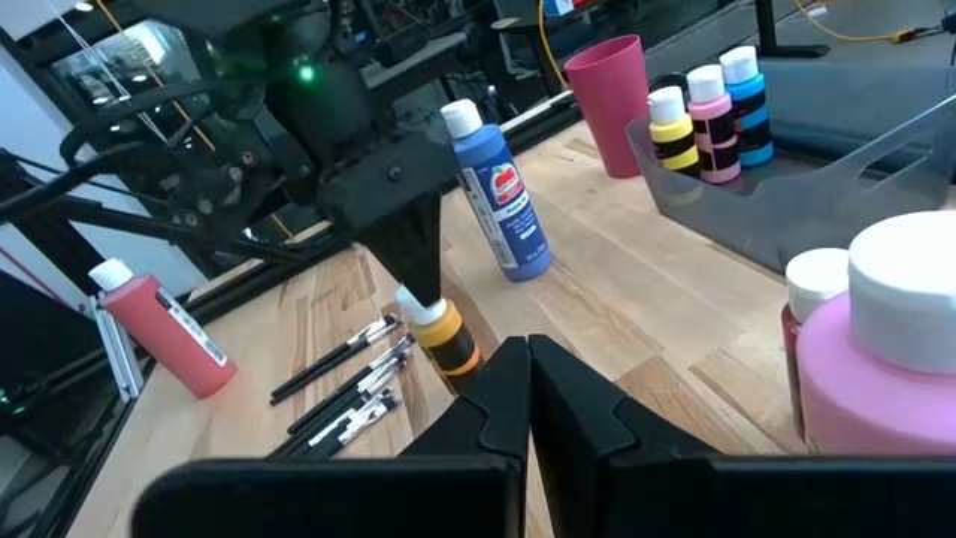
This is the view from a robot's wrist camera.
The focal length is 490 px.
Scanning the image like a line of English text, which would you come to first, the pink bottle near (138, 301) or the red cup?
(A) the pink bottle
(B) the red cup
(A)
Suppose the pink bottle near (138, 301) gets packed so it sits right over the red cup. In the photo, does the pink bottle near (138, 301) move left or right?
(A) left
(B) right
(B)
